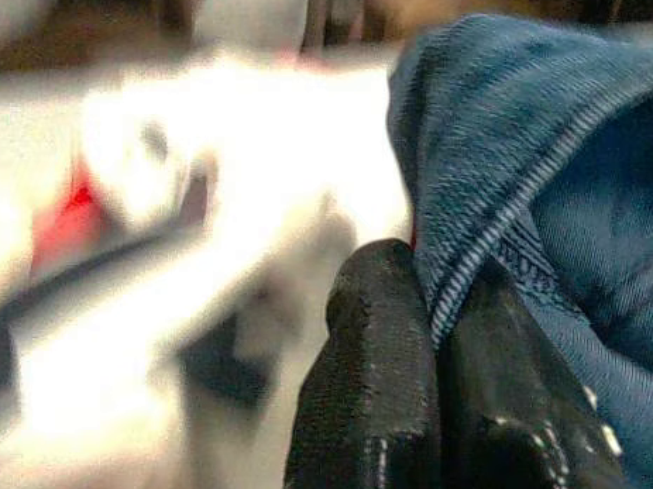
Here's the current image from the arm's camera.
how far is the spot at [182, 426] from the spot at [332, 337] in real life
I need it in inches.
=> 4.9 inches
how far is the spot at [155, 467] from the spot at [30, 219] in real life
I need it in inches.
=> 9.2 inches
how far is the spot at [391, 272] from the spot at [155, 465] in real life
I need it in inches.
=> 4.9 inches
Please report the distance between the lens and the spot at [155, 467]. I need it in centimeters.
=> 16.6 centimeters
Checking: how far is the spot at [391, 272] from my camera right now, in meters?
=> 0.072 meters
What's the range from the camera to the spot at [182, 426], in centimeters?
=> 17.6 centimeters
